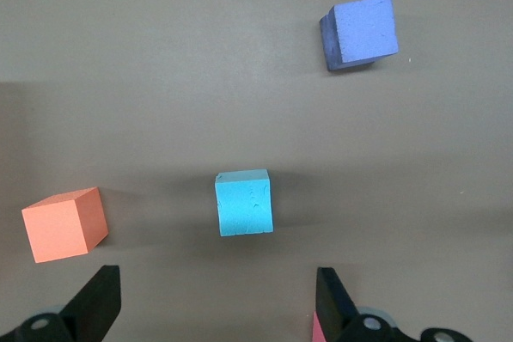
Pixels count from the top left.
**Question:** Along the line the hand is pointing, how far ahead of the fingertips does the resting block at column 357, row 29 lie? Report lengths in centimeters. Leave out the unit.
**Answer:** 18.5

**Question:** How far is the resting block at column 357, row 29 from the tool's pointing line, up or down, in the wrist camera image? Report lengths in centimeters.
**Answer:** up 16.7

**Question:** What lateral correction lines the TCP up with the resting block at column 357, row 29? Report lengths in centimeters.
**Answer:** right 12.7

